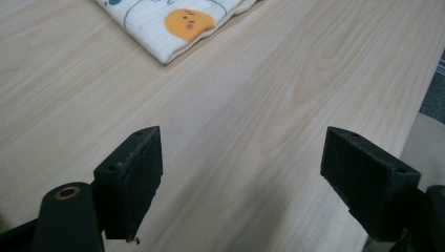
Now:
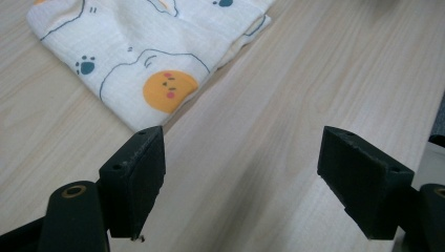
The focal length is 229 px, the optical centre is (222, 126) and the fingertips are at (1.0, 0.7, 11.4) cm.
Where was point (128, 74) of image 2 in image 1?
[152, 7]
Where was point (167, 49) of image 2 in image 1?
out of view
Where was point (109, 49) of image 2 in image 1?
out of view
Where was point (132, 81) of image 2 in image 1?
[155, 13]
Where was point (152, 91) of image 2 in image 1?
[173, 22]
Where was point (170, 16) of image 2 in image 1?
out of view
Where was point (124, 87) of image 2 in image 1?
[147, 16]
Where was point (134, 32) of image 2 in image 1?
out of view
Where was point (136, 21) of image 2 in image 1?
out of view
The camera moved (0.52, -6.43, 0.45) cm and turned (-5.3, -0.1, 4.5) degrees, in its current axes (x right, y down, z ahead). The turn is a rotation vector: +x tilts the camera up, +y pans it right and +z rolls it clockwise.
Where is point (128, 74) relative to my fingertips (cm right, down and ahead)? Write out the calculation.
Match in image 1: (152, 7)
Lens distortion: small
Without the rotation = (152, 7) rotated by (5.3, 0.1, -4.5) degrees = (138, -15)
Parallax in y = -15 - 74 = -89 px
Pixels from centre = -15 - 126 = -141 px
Depth = (focal length * move down - pixels from centre * move ahead) / parallax = (229 * (-6.43) - (-141) * 0.45) / (-89) = (-1472.47 - (-63.45)) / (-89) = -1409.02 / (-89) = 15.8 cm
Right of the camera = (x - centre x) * depth / focal length = (128 - 222) * 15.8 / 229 = -6.5 cm
Down from the camera = (y - centre y) * depth / focal length = (74 - 126) * 15.8 / 229 = -3.6 cm
Offset = (right, down, depth) - fingertips = (-6.5, -3.6, 15.8) - (1.0, 0.7, 11.4) = (-7.5, -4.3, 4.4) cm
Between the fingers? no
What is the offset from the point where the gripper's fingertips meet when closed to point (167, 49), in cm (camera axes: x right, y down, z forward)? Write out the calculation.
Match in image 1: out of view, so can't triangulate
Estimated depth ~ 16.6 cm
Right of the camera = (x - centre x) * depth / focal length = (167 - 222) * 16.6 / 229 = -4.0 cm
Down from the camera = (y - centre y) * depth / focal length = (49 - 126) * 16.6 / 229 = -5.6 cm
Offset = (right, down, depth) - fingertips = (-4.0, -5.6, 16.6) - (1.0, 0.7, 11.4) = (-5.0, -6.3, 5.2) cm
Between the fingers? no
